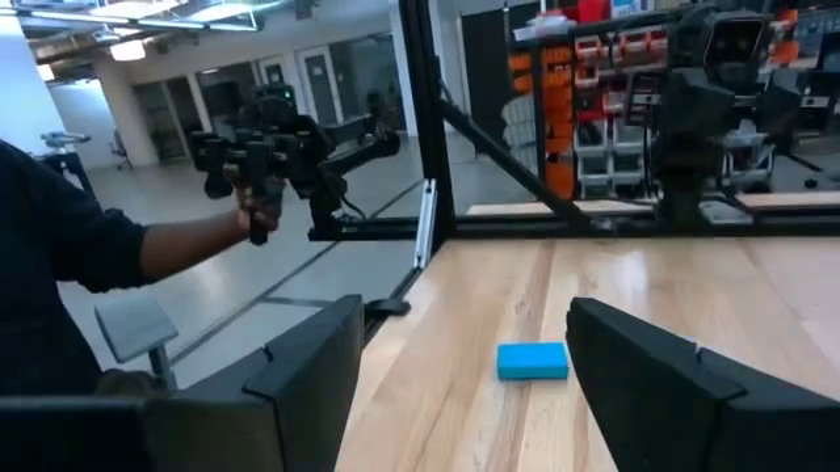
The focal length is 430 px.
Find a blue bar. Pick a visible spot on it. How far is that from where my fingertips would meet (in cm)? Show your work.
Where the fingertips would meet: at (463, 310), depth ~ 10.9 cm
Blue bar: at (533, 361), depth ~ 38.0 cm
Forward = object depth - fingertip depth = 38.0 - 10.9 = 27.1 cm
Right of the fingertips ~ 9.0 cm
Down from the fingertips ~ 9.2 cm
Straight-line distance = sqrt(forward**2 + right**2 + down**2) = sqrt(27.1**2 + 9.0**2 + 9.2**2) = 30.0 cm
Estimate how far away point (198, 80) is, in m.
4.820
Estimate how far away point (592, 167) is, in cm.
216.9
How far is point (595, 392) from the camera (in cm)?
9.0
